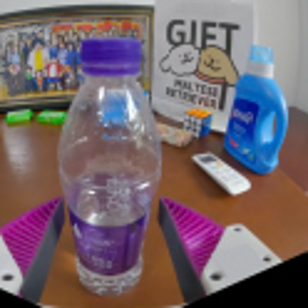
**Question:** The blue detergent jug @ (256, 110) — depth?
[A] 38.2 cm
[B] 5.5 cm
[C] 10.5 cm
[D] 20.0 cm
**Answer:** [A]

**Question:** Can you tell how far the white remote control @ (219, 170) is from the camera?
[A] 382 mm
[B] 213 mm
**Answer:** [A]

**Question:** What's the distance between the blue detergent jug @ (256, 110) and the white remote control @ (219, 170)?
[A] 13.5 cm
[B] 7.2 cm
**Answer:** [A]

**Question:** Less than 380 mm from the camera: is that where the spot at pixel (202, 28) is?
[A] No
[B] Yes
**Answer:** [A]

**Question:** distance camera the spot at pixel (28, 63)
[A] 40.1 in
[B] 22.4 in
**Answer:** [B]

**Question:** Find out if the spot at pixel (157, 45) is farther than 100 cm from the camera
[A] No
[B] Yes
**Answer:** [A]

